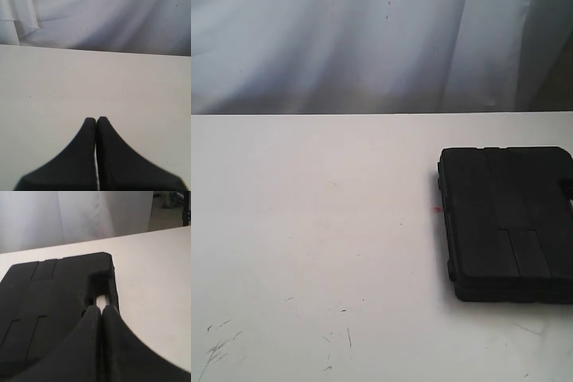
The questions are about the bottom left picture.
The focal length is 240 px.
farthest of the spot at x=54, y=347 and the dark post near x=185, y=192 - The dark post near x=185, y=192
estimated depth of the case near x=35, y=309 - 14.2 inches
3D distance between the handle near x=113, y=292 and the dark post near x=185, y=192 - 28.3 inches
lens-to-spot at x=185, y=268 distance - 19.4 inches
